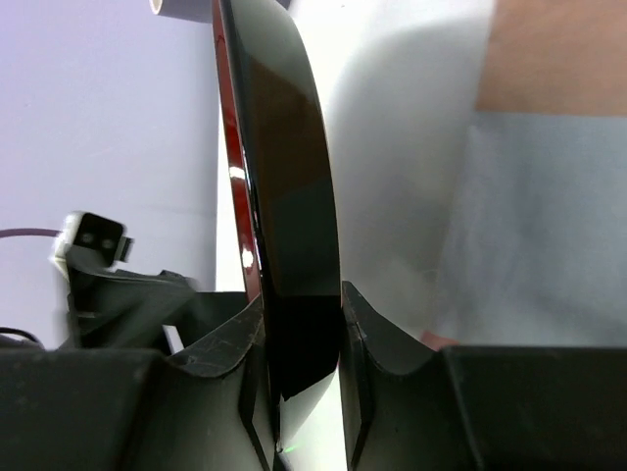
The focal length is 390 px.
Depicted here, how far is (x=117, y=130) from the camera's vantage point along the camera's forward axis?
0.508 metres

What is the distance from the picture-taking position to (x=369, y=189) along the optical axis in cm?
24.3

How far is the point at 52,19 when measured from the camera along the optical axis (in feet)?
1.448

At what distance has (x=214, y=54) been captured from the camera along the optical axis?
0.534 meters

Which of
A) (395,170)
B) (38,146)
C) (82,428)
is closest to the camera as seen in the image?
(82,428)

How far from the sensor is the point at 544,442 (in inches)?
1.14

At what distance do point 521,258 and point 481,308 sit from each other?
3.1 centimetres

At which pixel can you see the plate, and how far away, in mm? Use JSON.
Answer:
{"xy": [283, 176], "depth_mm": 94}

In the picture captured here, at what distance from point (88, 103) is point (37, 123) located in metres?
0.063

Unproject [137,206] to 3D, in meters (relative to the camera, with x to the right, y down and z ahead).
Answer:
(-0.247, -0.039, 0.550)

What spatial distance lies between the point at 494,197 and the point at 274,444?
0.130 meters

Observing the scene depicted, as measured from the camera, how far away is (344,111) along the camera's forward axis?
262 millimetres

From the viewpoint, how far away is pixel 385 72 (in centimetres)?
22.2

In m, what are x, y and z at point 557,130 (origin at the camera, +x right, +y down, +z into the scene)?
(0.091, -0.038, 0.140)

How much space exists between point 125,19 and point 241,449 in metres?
0.552

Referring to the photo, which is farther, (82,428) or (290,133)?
(290,133)

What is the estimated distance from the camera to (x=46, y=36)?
0.443 metres

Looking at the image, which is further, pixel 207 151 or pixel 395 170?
pixel 207 151
